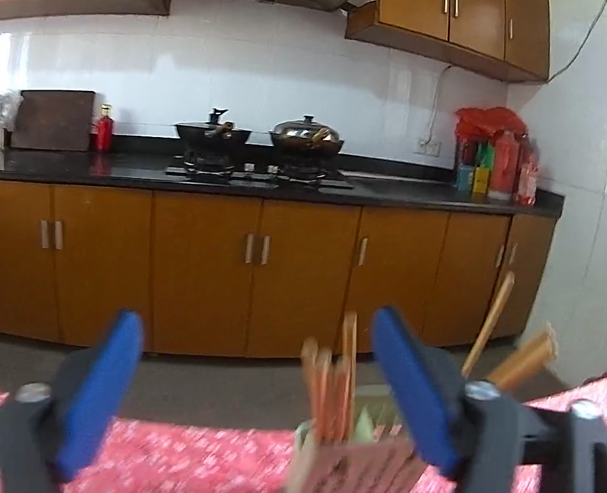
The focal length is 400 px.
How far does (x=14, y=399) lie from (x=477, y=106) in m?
2.467

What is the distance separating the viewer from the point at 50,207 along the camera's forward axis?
1190 millimetres

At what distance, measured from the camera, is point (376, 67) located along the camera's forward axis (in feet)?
6.192

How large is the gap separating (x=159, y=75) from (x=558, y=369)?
8.223 ft

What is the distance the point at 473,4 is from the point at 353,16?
2.046ft

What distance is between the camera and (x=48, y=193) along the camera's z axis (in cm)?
117.2

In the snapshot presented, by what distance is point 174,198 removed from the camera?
1300mm

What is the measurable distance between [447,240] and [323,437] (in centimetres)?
149.3

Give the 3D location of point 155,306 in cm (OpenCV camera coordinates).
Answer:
(-55.5, 23.5, 141.1)

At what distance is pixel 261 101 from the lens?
5.917ft

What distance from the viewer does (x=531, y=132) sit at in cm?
195.8

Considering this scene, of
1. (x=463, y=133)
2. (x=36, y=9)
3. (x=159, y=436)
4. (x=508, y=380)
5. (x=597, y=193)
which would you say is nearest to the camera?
(x=508, y=380)

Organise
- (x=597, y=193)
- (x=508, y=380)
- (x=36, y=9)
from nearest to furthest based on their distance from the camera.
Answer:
(x=508, y=380)
(x=36, y=9)
(x=597, y=193)

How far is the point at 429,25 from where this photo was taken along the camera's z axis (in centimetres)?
151.7

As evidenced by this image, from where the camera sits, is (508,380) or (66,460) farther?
(508,380)

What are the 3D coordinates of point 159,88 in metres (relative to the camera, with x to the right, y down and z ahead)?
(-0.671, -0.745, 1.665)

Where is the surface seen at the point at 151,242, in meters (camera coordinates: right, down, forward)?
(-0.538, -0.010, 1.327)

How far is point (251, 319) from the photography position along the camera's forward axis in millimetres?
1525

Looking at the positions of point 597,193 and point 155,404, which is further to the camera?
point 597,193

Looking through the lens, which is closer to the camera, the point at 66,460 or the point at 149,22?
the point at 66,460

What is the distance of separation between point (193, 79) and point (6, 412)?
1883mm

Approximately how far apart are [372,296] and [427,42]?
121.1 cm

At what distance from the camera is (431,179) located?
2139 mm
